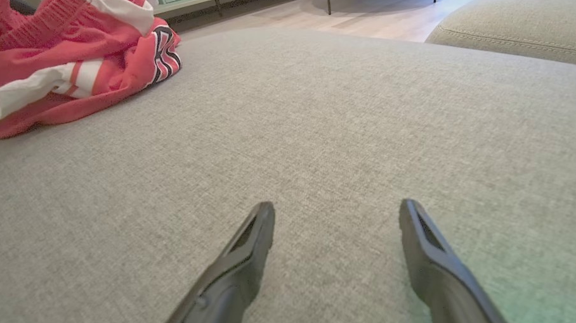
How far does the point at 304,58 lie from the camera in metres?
0.27

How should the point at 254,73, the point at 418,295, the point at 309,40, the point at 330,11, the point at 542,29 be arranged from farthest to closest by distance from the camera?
the point at 330,11, the point at 542,29, the point at 309,40, the point at 254,73, the point at 418,295

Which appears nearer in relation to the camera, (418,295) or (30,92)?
(418,295)

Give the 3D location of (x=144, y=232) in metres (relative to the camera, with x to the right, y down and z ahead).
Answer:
(-0.058, 0.029, 0.135)

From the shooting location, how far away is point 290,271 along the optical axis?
10.3cm

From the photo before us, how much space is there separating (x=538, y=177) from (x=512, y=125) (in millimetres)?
41

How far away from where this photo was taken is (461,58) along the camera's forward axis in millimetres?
222

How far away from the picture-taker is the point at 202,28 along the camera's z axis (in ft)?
7.06

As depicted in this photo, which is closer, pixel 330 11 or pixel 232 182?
pixel 232 182

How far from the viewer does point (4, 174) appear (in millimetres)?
206

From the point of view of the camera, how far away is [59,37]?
252 millimetres

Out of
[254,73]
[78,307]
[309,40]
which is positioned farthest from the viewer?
[309,40]

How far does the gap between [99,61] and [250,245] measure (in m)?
0.23

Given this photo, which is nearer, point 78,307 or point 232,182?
point 78,307

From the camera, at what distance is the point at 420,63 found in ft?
0.74

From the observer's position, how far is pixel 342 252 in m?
0.10

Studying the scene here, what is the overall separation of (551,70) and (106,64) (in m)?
0.31

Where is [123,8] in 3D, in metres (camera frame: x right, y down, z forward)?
(-0.127, -0.119, 0.268)

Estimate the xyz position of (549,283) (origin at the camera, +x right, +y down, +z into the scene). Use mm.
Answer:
(76, 36, 79)

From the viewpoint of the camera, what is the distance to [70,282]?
12.5 centimetres

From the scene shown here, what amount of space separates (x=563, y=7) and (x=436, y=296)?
1.781ft

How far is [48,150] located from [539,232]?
0.27 metres

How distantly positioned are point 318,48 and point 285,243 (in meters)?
0.22
